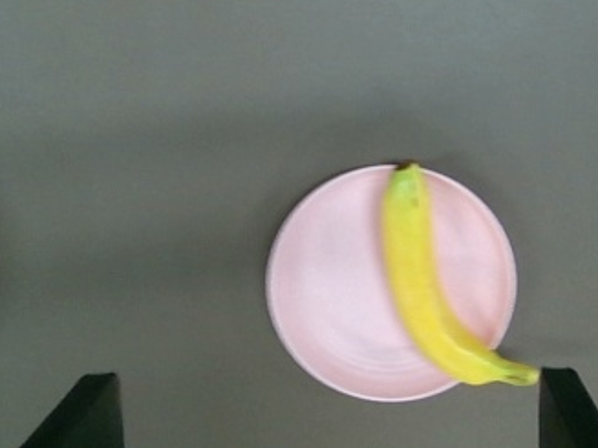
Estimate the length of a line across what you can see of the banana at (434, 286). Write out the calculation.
Actual size ~ 17.6 cm
Edge pixels: (383, 195), (489, 382)
Size in pixels = sqrt((489 - 383)**2 + (382 - 195)**2) = 215 px
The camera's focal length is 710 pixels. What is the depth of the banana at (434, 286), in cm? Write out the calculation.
Depth = focal length * actual size / size in pixels = 710 * 17.6 / 215 = 58.1 cm
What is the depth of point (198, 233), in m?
0.584
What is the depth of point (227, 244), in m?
0.585
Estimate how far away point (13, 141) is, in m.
0.573
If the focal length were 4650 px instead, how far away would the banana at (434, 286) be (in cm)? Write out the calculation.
Depth = focal length * actual size / size in pixels = 4650 * 17.6 / 215 = 380.7 cm
